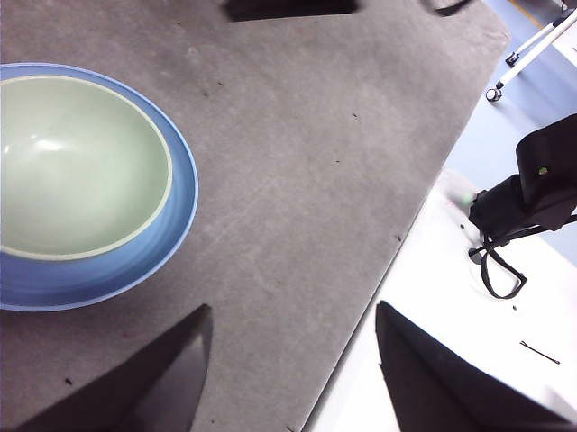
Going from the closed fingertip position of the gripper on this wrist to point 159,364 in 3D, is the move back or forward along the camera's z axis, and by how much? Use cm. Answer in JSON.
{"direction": "back", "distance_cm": 3.7}

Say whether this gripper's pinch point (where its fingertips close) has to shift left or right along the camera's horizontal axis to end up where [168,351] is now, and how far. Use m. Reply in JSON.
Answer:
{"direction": "left", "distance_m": 0.029}

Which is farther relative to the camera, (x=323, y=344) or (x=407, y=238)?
(x=407, y=238)

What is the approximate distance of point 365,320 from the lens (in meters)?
0.377

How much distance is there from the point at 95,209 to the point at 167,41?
0.205 metres

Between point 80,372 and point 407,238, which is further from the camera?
point 407,238

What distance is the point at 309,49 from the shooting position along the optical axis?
20.08 inches

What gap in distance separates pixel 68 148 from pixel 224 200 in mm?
127

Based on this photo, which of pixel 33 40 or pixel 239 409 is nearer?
pixel 239 409

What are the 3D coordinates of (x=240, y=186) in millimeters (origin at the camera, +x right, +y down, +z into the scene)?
(-51, -28, 381)

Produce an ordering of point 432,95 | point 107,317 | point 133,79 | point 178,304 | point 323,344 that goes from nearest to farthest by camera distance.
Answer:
1. point 107,317
2. point 178,304
3. point 323,344
4. point 133,79
5. point 432,95

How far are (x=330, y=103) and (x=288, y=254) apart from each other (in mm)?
206

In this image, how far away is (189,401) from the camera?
103 millimetres

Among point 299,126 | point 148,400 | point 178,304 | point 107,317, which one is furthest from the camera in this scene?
point 299,126

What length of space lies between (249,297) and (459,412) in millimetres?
278

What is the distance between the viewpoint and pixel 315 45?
51.8 cm

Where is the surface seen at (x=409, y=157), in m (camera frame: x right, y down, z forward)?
(0.140, -0.072, 0.501)

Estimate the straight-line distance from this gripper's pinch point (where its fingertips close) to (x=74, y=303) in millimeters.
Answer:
179

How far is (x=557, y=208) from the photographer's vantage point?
439 millimetres

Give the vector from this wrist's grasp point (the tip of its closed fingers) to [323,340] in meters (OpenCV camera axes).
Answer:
(0.023, 0.077, 0.227)

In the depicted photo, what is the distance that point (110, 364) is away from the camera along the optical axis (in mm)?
278

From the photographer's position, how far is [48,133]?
12.00 inches

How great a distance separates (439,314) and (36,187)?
38.1 centimetres

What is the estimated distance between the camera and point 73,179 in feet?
1.017

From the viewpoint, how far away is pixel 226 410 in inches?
11.63

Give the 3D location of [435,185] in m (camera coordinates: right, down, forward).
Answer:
(0.173, -0.038, 0.505)

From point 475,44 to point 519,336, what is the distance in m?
0.497
